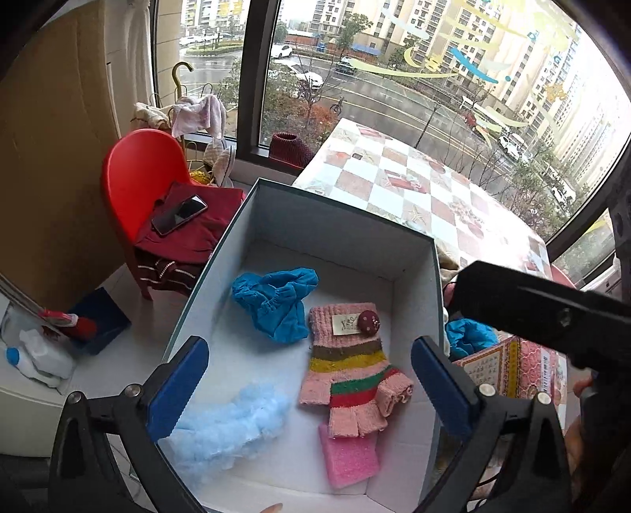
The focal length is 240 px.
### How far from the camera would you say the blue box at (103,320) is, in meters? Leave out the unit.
0.637

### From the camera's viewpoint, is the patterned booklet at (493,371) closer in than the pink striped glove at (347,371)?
Yes.

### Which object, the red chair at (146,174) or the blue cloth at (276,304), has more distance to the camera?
red chair

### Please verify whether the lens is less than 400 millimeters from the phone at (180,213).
No.

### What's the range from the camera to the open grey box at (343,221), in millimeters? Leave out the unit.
256

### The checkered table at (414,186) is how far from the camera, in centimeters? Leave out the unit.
47.3

